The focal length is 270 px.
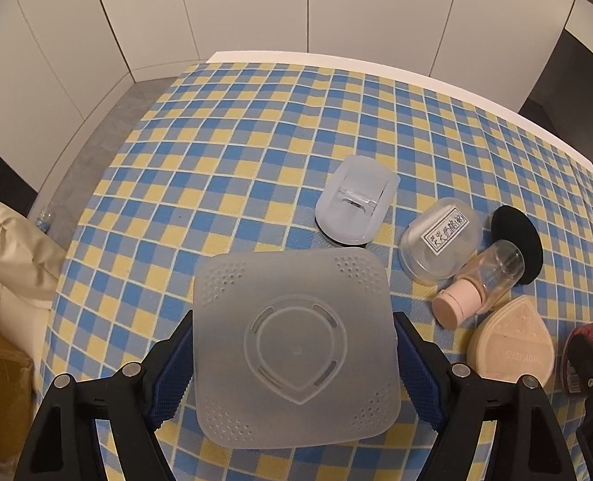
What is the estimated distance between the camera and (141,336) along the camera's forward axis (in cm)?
12.3

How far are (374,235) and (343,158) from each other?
0.06m

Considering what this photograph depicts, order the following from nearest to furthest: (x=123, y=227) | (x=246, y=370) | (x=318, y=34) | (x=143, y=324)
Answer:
(x=246, y=370), (x=143, y=324), (x=123, y=227), (x=318, y=34)

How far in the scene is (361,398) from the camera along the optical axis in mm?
86

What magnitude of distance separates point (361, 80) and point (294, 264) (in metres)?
0.20

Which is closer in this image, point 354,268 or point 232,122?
point 354,268

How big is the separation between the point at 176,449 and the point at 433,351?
0.430 feet

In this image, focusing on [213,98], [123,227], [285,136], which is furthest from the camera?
[213,98]

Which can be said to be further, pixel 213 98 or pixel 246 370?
pixel 213 98

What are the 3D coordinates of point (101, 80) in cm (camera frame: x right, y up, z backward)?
(-87.5, 73.0, -81.0)

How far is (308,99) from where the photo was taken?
197 millimetres

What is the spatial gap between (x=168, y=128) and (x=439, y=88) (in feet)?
0.85

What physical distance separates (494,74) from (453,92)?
0.87 m

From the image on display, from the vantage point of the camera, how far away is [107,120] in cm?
90.7

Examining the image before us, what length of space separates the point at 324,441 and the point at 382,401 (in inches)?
1.05

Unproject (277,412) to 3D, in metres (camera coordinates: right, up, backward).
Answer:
(-0.007, -0.062, -0.083)

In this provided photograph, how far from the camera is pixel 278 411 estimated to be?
83 millimetres

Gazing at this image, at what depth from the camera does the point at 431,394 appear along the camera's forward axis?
0.211 feet

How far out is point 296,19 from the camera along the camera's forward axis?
2.321 feet

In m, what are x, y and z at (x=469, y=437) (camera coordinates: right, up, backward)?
(0.043, -0.048, -0.042)

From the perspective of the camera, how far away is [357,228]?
0.14 meters

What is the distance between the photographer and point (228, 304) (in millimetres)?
97

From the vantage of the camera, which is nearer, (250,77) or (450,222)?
(450,222)
